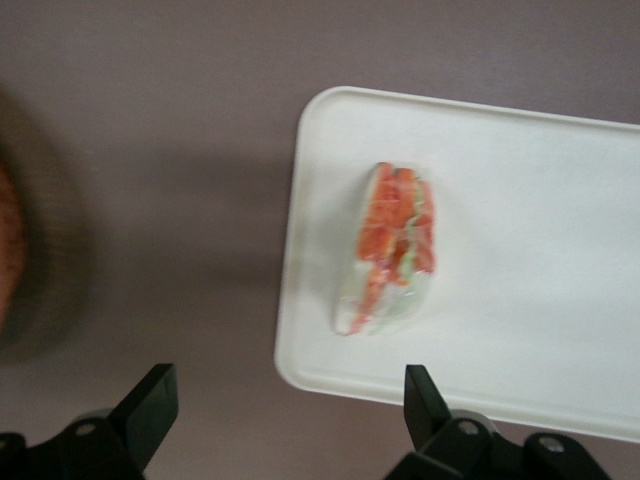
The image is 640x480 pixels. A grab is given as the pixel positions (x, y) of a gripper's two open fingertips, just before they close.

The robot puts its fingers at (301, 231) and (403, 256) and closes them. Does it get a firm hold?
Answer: No

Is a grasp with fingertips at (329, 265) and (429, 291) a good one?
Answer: Yes

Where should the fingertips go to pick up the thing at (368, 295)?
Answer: [[340, 278], [420, 290]]

